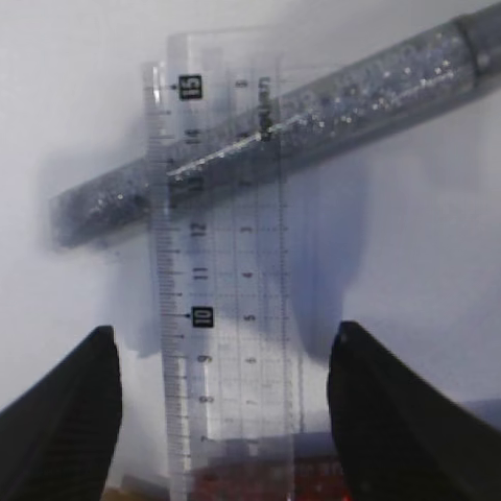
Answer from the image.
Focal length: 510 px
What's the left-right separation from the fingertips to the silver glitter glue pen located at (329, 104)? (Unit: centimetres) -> Around 2.2 centimetres to the right.
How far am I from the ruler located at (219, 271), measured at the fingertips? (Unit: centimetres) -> The gap is 1.9 centimetres.
